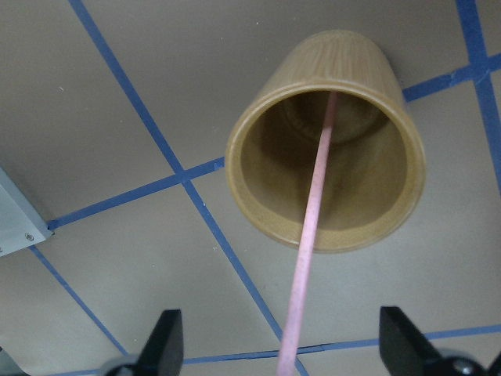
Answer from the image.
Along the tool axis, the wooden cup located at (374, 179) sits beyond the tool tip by 4 cm.
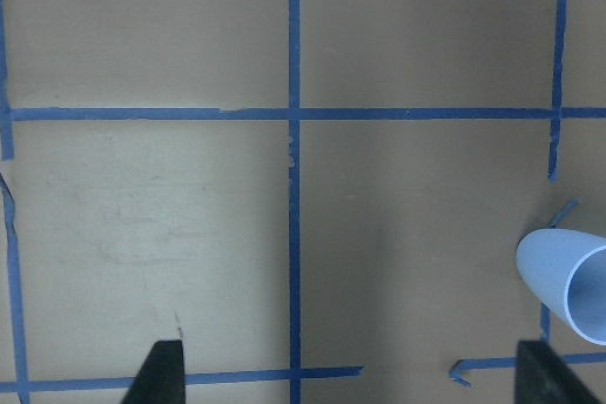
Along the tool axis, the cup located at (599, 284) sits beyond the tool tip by 29 cm.
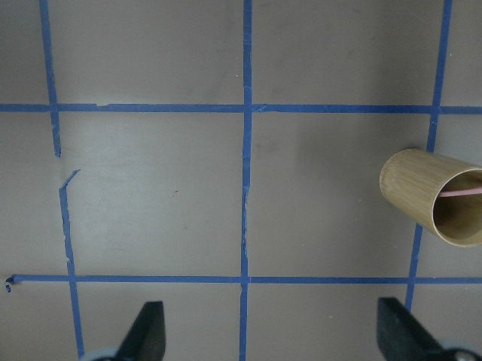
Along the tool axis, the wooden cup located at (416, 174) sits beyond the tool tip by 22 cm.
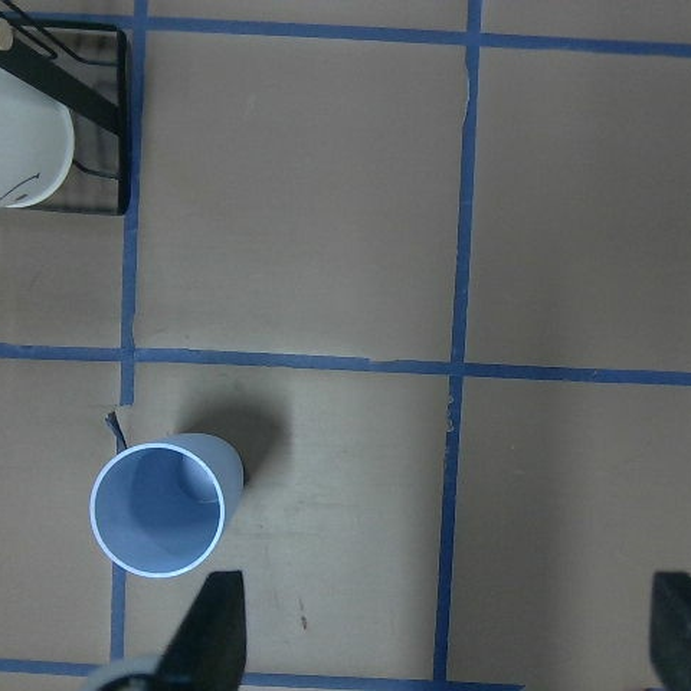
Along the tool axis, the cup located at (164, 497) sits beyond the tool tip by 30 cm.
